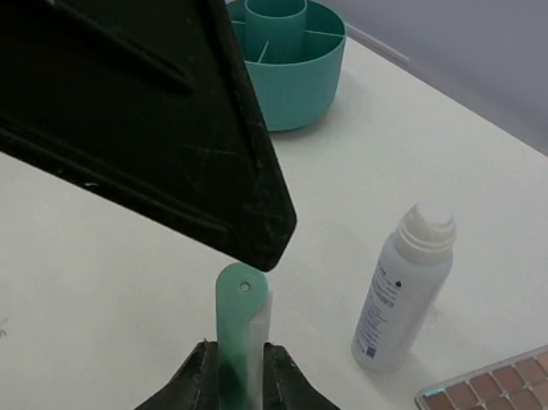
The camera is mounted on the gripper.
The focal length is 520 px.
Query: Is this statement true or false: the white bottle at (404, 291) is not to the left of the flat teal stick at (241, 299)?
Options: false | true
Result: true
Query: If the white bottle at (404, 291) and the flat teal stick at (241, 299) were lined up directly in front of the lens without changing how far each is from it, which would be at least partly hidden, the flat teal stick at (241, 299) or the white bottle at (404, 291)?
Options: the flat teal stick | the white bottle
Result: the white bottle
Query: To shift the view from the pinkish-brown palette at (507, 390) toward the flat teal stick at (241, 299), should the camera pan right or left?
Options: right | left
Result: left
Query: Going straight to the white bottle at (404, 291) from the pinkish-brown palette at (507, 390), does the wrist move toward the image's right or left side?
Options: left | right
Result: left
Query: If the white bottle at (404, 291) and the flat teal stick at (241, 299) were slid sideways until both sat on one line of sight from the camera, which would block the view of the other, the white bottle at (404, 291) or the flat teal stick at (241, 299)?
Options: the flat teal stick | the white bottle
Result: the flat teal stick
